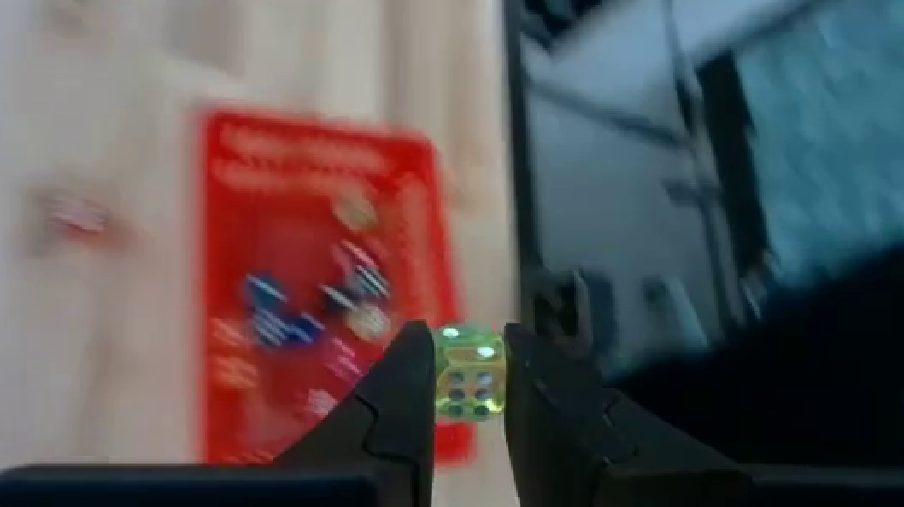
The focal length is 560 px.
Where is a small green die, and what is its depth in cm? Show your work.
Location: (469, 374)
Edges: (468, 324), (472, 419)
Apparent span = √((472 - 468)² + (419 - 324)²) = 95 px
Physical span ≈ 1.9 cm
Depth = focal length · physical span / apparent span = 560 · 1.9 / 95 = 11.2 cm
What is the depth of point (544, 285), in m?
0.32
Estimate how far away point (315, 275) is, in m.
0.28
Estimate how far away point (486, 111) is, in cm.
38.1
